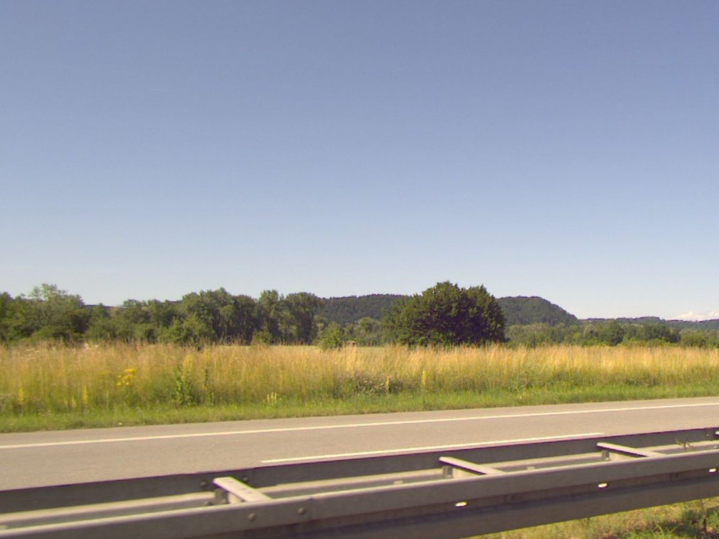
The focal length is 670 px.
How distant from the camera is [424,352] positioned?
2233 centimetres

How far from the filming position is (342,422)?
12555 millimetres

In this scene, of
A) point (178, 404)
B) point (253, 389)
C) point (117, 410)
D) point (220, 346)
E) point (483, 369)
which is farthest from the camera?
point (483, 369)

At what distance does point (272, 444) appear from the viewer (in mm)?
9412

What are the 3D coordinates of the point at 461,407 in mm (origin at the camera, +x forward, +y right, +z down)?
(15421, 2410, 3119)

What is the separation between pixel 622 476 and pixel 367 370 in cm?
1768

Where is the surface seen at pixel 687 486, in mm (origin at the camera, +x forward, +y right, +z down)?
(4024, 2120, 1345)

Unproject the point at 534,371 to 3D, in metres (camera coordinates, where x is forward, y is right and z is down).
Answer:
(24.05, 6.51, 3.63)

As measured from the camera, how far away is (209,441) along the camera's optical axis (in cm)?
990

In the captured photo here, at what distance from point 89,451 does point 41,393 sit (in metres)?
9.16

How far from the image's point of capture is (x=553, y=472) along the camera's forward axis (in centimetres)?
353

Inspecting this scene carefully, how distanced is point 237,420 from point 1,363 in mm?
7408

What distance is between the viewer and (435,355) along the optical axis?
23.7 meters

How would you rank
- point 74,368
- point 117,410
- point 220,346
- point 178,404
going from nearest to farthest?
point 117,410 < point 178,404 < point 74,368 < point 220,346

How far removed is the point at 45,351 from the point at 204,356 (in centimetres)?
411

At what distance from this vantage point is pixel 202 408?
15.1 metres

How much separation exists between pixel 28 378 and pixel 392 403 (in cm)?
918

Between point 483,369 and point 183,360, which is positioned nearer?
point 183,360

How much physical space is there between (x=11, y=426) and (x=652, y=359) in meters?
23.5

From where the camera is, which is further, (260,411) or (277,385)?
(277,385)

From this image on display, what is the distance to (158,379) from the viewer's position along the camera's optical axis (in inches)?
732

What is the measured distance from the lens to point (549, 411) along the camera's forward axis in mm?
13819

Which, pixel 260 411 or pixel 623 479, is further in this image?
pixel 260 411
